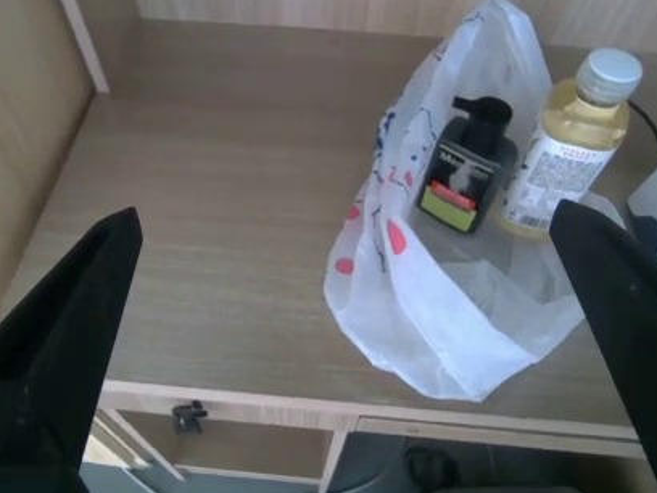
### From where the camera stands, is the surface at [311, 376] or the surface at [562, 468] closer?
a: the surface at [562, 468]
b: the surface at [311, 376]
b: the surface at [311, 376]

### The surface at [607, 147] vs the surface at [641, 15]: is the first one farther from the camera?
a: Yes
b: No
b: No

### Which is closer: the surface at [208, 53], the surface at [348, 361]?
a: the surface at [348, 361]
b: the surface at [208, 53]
a: the surface at [348, 361]

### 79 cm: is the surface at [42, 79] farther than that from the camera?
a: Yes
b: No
b: No

